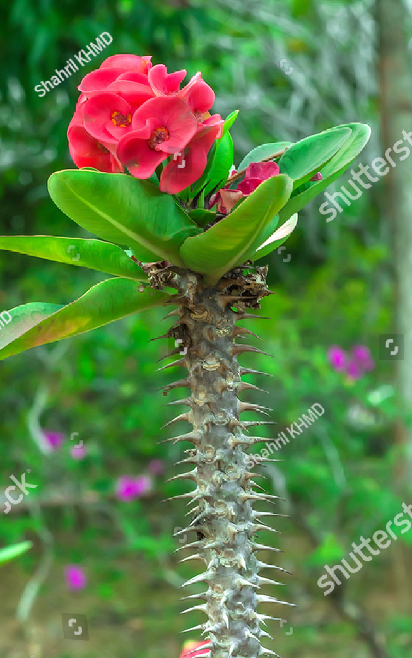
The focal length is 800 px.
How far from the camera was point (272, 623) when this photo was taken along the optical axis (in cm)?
391

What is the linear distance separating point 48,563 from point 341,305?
2.31 metres

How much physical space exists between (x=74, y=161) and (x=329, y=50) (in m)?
5.00

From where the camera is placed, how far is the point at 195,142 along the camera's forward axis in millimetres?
723

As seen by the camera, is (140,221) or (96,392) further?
(96,392)

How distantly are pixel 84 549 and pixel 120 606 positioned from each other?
433 mm

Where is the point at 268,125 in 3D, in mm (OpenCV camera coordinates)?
(410, -1343, 5367)

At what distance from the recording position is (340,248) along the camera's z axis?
518 cm

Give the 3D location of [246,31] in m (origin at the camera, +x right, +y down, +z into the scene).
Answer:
(0.26, -1.92, 5.29)

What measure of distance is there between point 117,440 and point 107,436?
67 mm

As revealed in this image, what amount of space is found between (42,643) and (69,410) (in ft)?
3.96

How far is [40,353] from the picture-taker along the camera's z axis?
14.2ft

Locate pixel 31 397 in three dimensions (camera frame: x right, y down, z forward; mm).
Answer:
(-1036, 404, 4683)

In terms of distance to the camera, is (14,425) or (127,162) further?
(14,425)

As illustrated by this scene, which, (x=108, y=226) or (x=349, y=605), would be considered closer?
(x=108, y=226)

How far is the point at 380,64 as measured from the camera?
14.3 feet

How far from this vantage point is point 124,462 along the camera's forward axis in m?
4.21

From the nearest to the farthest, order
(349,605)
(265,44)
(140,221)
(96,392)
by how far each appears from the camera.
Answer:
(140,221), (349,605), (96,392), (265,44)

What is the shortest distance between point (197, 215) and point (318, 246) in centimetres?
472

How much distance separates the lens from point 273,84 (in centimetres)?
603

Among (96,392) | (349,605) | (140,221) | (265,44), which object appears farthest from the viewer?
(265,44)

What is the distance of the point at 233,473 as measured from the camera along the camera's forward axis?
2.39ft

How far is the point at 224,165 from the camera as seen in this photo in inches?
30.9
